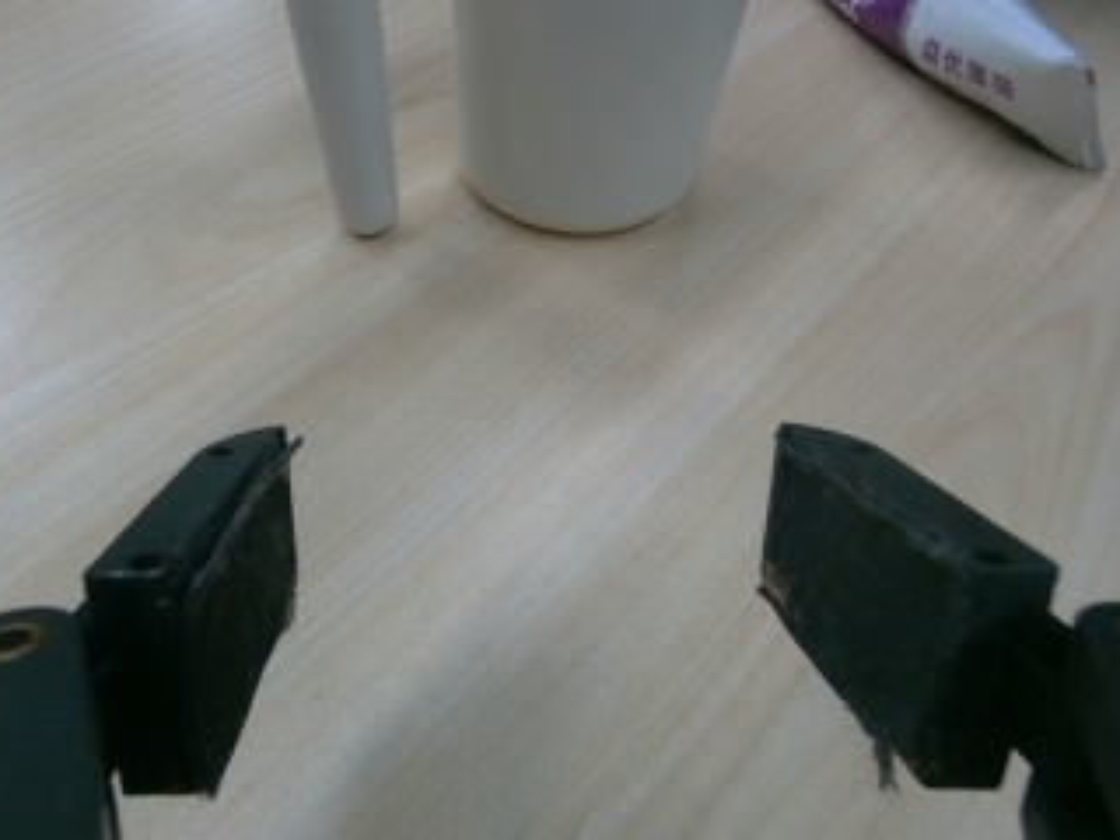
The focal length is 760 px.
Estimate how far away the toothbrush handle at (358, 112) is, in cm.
18.5
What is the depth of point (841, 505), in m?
0.083
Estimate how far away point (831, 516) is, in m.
0.085
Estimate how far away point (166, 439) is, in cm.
17.3
